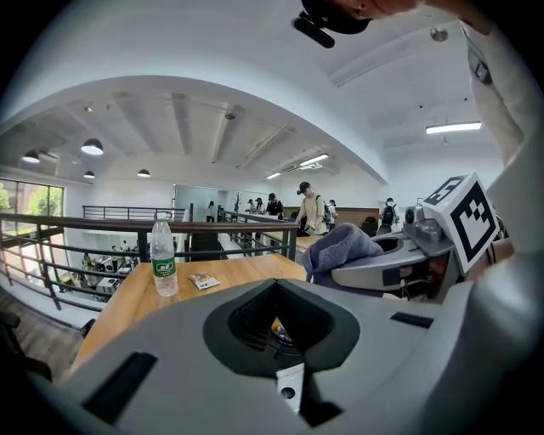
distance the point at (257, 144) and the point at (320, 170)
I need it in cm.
273.5cm
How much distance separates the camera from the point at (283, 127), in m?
2.930m
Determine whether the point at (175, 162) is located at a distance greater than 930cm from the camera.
no
